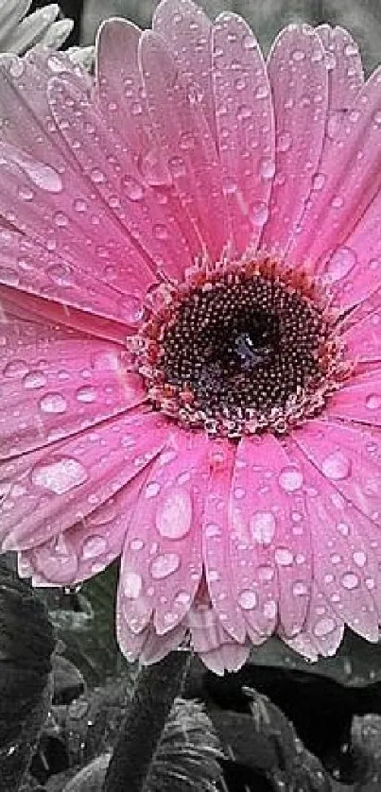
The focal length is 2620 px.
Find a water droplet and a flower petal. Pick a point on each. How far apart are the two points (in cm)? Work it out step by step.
Water droplet: pixel (60, 475), depth: about 36.7 cm
Flower petal: pixel (243, 127), depth: about 40.0 cm
Difference across the image: about 5.9 cm
Depth difference = 40.0 - 36.7 = 3.3 cm
Total distance = sqrt(difference across the image^2 + depth difference^2) = sqrt(5.9^2 + 3.3^2) = 6.8 cm
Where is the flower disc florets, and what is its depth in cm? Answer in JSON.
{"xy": [240, 350], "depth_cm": 44.2}
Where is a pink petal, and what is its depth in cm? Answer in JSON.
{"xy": [135, 117], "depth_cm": 39.1}
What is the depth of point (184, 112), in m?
0.394
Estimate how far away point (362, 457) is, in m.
0.375
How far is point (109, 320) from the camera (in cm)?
40.1
